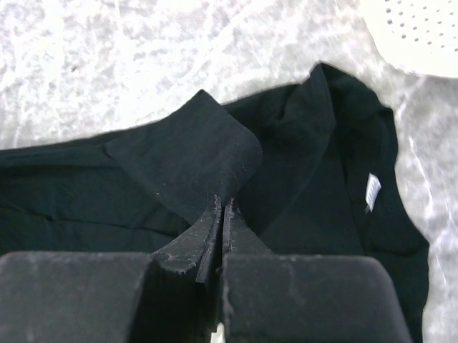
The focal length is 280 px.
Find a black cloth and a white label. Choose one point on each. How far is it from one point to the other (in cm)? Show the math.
Black cloth: at (295, 149), depth ≈ 29.3 cm
White label: at (374, 186), depth ≈ 28.5 cm
Difference in the image plane ≈ 8.8 cm
Depth difference = 29.3 - 28.5 = 0.8 cm
Distance = √(difference in the image plane² + depth difference²) = √(8.8² + 0.8²) = 8.8 cm
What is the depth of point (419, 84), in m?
0.283
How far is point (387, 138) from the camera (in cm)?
27.9
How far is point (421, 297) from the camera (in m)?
0.275
